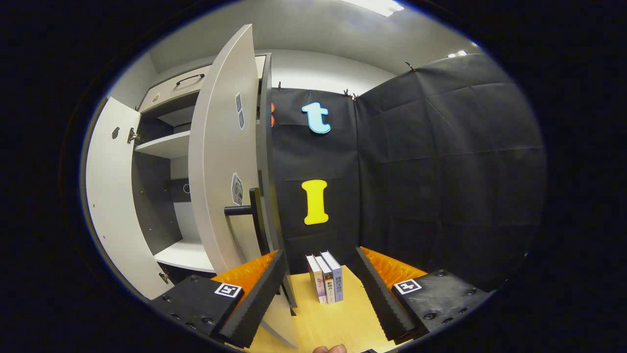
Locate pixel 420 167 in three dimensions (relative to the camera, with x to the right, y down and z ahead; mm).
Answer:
(522, -69, 642)

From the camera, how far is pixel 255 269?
99 millimetres

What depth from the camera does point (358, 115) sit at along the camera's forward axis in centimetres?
104.8

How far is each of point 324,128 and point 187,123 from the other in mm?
830

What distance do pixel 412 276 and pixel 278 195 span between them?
0.891 metres

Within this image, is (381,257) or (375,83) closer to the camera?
(381,257)

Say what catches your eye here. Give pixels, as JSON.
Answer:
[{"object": "wooden table", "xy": [328, 323]}]

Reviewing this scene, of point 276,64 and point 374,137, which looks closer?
point 374,137

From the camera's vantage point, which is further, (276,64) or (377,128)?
(276,64)

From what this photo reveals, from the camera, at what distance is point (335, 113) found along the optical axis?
1047 millimetres

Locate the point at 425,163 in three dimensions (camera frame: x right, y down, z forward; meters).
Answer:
(0.536, -0.092, 0.613)

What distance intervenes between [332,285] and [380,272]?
0.518 m

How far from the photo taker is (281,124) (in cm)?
93.7

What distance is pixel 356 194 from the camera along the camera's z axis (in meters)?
1.037

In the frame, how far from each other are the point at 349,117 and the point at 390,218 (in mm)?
840

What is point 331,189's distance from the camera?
3.269 ft

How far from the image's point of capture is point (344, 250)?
3.282ft

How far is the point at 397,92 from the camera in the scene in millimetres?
715
